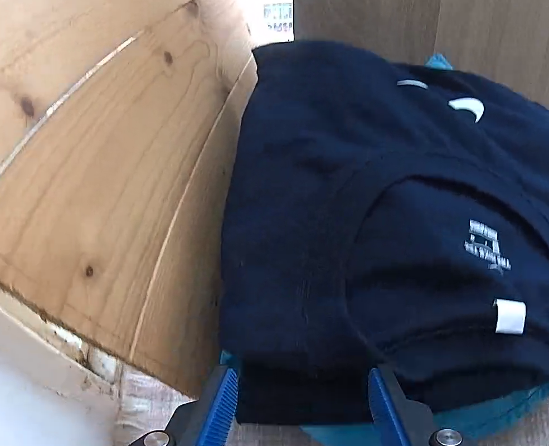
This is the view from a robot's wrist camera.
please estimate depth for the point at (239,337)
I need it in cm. Around 11.8 centimetres.
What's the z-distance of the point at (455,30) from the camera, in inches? Around 11.6 inches.
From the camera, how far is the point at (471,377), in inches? Around 4.0 inches.
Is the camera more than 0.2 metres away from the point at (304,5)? Yes.
